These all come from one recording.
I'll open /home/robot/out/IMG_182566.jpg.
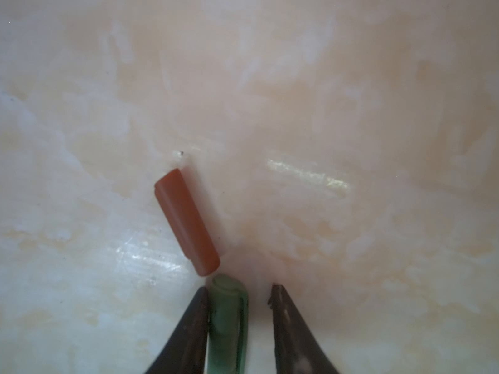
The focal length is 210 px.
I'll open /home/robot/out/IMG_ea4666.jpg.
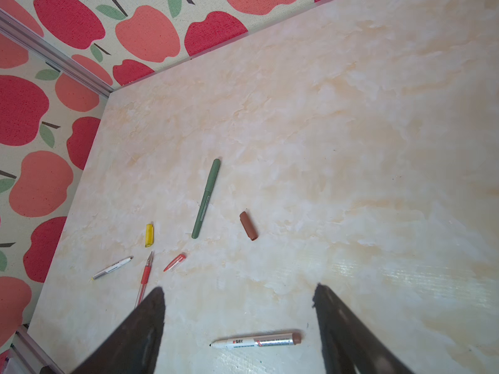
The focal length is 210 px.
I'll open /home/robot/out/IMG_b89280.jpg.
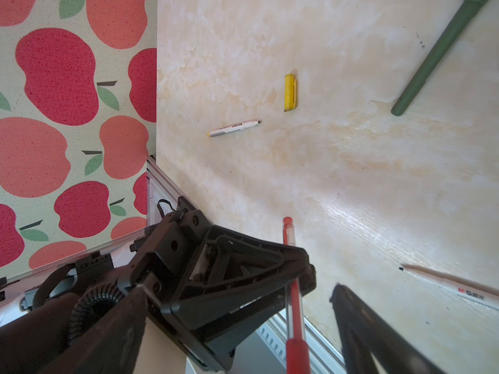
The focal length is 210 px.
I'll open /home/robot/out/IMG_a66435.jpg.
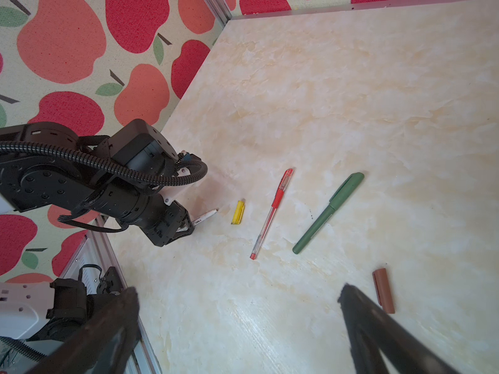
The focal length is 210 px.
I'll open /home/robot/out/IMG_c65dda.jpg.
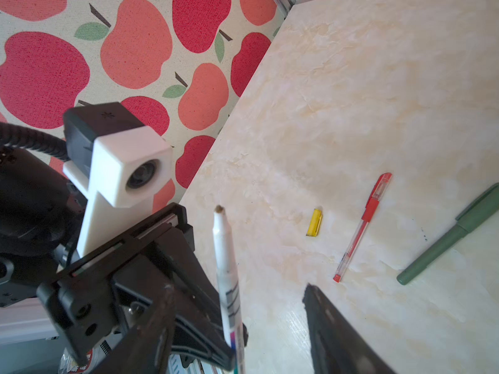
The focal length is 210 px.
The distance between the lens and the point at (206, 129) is 66.0 cm.
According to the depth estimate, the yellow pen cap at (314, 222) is 33.2 cm from the camera.
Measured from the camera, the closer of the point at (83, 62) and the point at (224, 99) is the point at (83, 62).
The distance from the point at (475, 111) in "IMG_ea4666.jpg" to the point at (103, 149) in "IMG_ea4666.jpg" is 80.1 cm.
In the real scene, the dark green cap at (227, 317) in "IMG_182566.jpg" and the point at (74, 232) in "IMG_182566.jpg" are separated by 7.8 cm, point to point.
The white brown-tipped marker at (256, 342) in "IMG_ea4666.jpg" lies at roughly 27.0 cm from the camera.
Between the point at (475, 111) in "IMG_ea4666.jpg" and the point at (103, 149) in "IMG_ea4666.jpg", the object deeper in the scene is the point at (103, 149) in "IMG_ea4666.jpg".
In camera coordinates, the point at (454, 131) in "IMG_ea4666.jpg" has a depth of 24.6 cm.
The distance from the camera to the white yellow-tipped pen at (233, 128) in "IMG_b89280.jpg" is 34.6 cm.
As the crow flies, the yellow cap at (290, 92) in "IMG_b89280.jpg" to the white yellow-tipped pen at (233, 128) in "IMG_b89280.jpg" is 11.3 cm.
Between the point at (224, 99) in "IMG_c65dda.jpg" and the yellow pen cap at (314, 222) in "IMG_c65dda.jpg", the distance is 48.0 cm.
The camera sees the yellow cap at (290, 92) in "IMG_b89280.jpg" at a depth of 26.7 cm.
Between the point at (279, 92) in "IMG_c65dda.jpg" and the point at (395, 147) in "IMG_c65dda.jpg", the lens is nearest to the point at (395, 147) in "IMG_c65dda.jpg".
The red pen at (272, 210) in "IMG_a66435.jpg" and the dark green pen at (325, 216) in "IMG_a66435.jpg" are 8.4 cm apart.
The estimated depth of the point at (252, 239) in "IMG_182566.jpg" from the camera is 9.6 cm.
